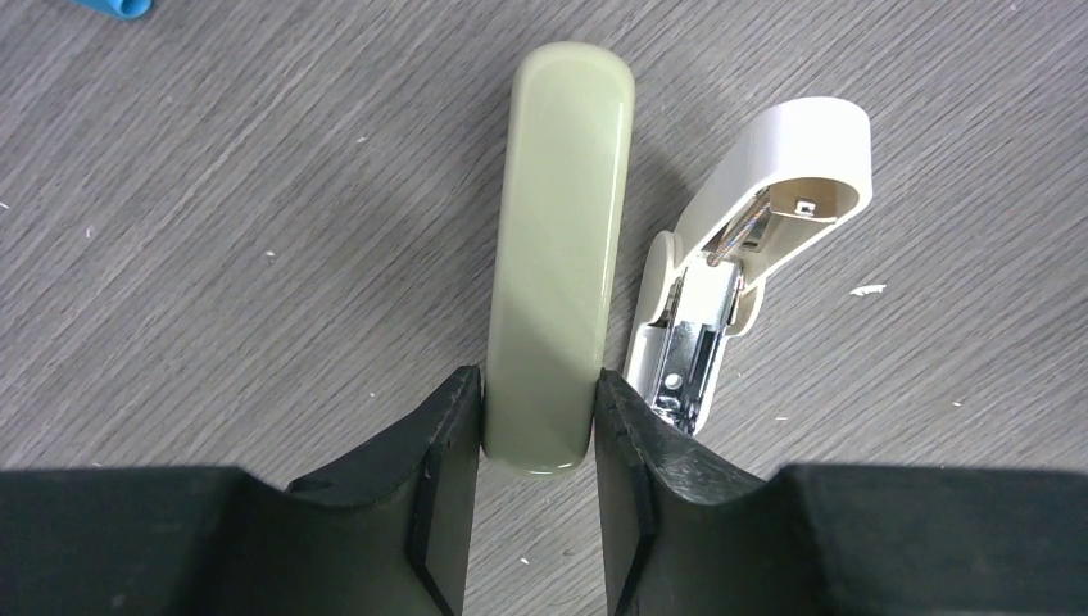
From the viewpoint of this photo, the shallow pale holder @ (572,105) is 12.0 cm away.
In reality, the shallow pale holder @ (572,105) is 2.7 cm wide.
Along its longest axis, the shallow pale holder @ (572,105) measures 9.9 cm.
